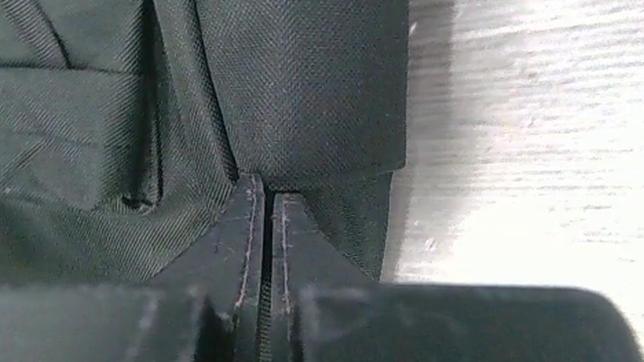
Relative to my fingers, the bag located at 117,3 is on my left.
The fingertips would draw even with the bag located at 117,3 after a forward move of 0.054 metres.
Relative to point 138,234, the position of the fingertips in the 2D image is higher.
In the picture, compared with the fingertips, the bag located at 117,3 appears higher.
